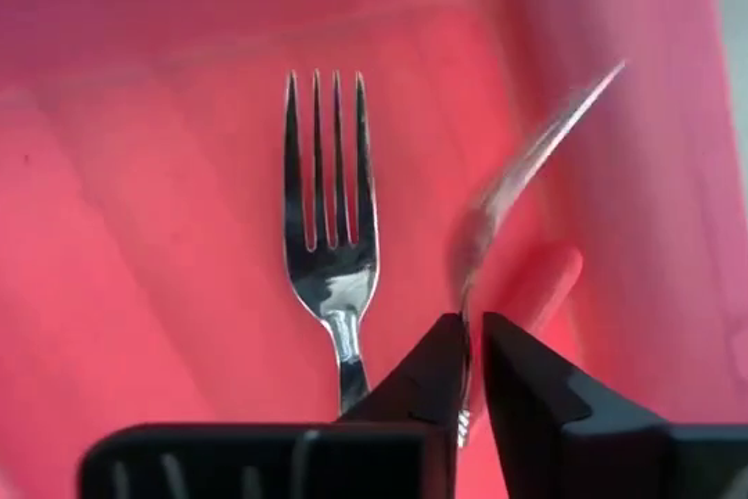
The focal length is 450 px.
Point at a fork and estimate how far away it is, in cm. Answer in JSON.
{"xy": [333, 269], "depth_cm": 12.9}
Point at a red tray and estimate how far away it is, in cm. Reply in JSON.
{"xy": [154, 327], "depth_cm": 11.9}
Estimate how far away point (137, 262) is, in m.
0.116
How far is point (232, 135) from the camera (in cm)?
12.0
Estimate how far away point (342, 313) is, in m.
0.132
